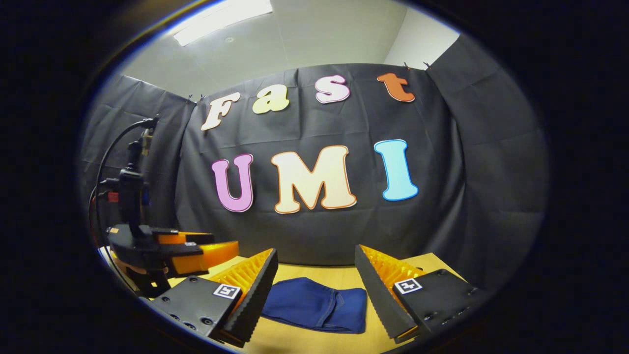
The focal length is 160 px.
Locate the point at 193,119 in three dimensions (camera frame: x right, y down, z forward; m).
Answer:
(-1.059, -0.601, 0.952)

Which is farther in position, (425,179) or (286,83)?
(286,83)

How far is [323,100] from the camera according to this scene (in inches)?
30.89

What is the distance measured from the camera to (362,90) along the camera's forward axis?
73.1 cm

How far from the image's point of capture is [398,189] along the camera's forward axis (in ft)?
2.003

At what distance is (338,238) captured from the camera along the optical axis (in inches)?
25.89

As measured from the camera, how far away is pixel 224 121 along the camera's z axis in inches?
35.00

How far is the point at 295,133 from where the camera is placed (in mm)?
762

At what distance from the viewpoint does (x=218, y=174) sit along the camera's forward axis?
81.1 cm

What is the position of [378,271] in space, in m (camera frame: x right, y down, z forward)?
(0.047, 0.076, 0.091)

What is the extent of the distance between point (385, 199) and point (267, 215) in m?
0.557

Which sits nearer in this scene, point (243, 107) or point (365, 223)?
point (365, 223)

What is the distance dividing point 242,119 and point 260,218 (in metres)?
0.702

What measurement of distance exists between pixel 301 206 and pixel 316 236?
170mm

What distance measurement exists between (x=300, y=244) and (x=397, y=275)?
0.685 metres

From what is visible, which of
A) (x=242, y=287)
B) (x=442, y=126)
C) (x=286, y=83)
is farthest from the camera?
(x=286, y=83)

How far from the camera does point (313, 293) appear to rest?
409mm

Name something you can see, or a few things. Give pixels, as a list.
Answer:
- jeans (316, 305)
